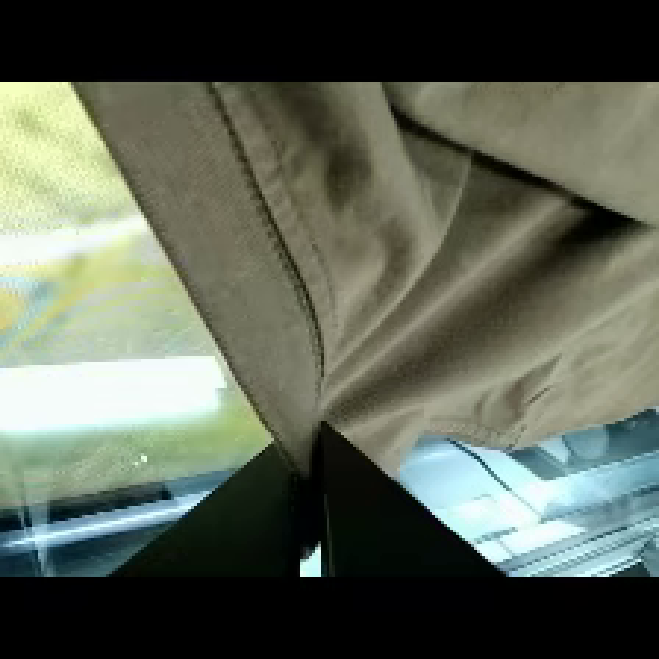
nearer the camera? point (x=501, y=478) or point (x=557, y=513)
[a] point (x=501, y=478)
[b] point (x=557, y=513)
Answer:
a
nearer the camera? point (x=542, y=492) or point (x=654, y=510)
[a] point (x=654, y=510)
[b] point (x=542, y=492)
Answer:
b
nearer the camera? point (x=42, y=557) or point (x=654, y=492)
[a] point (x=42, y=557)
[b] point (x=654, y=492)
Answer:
a
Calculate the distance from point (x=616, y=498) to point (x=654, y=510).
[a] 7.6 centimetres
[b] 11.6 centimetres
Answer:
a
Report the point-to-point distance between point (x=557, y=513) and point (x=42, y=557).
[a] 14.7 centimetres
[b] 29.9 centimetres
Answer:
b
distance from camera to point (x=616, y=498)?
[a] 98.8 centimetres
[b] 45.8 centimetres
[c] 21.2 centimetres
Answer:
b
